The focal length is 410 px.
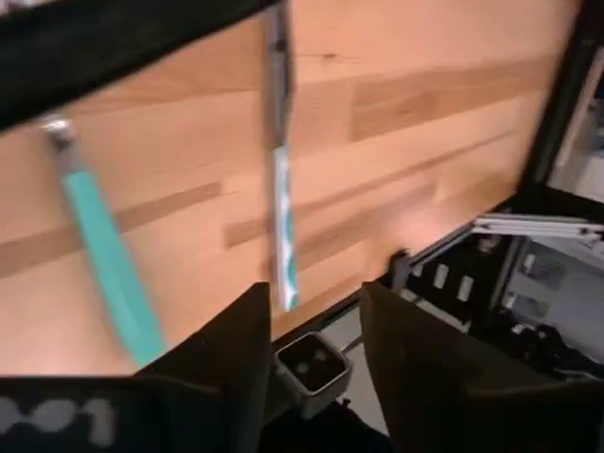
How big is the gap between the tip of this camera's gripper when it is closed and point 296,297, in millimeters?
189

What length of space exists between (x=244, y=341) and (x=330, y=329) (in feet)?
0.88

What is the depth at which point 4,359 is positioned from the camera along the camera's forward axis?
0.17 meters

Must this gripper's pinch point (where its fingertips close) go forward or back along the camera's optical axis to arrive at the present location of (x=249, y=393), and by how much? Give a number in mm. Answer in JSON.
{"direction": "back", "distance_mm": 44}

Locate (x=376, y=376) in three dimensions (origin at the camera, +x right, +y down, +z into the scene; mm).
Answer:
(17, 34, 93)

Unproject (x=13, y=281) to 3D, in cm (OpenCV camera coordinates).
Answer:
(-11.8, 2.2, 16.0)

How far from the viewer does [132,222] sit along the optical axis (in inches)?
7.39

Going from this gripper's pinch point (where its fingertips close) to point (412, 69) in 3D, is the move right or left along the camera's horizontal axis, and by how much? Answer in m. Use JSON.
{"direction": "right", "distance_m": 0.074}

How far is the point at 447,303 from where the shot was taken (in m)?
0.73

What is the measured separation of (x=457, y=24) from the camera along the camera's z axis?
0.31 metres

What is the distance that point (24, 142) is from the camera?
144 millimetres

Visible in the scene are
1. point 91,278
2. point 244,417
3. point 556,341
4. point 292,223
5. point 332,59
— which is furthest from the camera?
point 556,341

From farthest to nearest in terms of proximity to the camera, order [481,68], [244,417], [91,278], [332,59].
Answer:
[481,68], [332,59], [91,278], [244,417]

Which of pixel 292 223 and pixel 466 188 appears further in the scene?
pixel 466 188

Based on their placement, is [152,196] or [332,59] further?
[332,59]

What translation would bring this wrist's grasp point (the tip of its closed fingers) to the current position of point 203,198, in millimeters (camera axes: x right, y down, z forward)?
(-57, -35, 101)

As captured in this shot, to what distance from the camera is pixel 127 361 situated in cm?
21.8

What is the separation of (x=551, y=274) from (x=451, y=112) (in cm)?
227.4

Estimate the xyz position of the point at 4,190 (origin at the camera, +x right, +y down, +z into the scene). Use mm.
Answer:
(-111, -13, 146)

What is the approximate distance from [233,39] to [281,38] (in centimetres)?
2.9

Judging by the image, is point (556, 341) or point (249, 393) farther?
point (556, 341)

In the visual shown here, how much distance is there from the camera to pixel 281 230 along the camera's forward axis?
0.26 meters

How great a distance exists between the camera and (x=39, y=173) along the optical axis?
151mm

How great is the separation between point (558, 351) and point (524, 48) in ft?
1.50

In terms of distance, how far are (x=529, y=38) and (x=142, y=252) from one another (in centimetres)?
42.6

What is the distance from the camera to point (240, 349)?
68 millimetres

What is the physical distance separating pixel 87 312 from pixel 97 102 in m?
0.10
